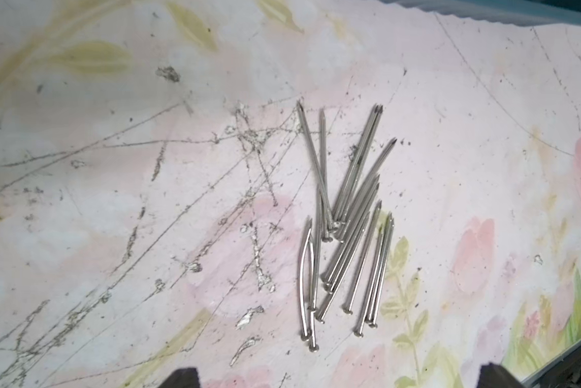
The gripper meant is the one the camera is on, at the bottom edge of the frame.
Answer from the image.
**Which way to the nail at (369, 231) from the tool tip, left or right?**
For the nail at (369, 231), it's right.

**How far away along the pointing direction is the nail at (369, 231) from the gripper fingertips? Answer in centimetres.**
13.5 centimeters more.

